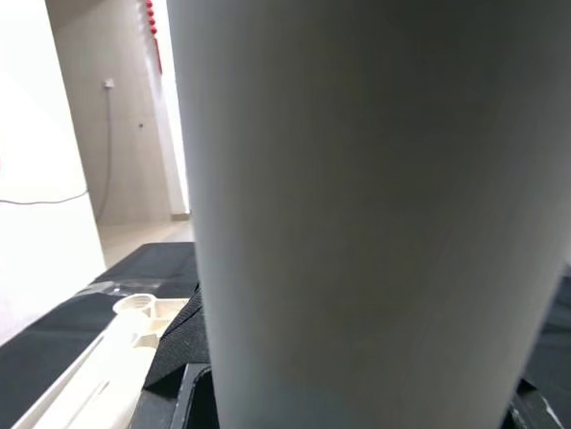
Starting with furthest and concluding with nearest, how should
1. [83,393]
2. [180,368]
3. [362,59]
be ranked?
[83,393]
[180,368]
[362,59]

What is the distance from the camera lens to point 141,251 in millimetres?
891

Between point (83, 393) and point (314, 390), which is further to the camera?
point (83, 393)

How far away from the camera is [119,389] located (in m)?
0.386

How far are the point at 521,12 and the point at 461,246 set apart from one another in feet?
0.086

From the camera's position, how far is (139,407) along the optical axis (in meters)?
0.064

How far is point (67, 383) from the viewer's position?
0.419m

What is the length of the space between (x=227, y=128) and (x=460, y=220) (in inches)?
1.19

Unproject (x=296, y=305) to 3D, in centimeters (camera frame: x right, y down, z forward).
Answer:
(0.1, 1.3, 5.4)

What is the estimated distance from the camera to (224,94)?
4.7 centimetres

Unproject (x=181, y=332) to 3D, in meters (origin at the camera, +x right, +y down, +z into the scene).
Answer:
(-0.020, 0.023, 0.076)

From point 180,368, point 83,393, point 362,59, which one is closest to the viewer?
point 362,59

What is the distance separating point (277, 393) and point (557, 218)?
0.046 metres

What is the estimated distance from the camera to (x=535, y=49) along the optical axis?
0.042 meters

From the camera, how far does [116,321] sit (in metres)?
0.524

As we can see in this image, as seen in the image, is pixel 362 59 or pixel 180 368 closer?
pixel 362 59

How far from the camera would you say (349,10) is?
41mm

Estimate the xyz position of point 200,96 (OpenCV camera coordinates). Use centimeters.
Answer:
(-1.1, -1.5, 4.9)

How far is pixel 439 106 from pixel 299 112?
0.015 metres

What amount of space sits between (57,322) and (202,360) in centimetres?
64.9

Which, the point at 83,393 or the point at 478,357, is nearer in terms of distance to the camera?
the point at 478,357

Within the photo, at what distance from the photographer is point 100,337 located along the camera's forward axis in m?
0.490

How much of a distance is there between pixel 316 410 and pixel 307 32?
53 millimetres
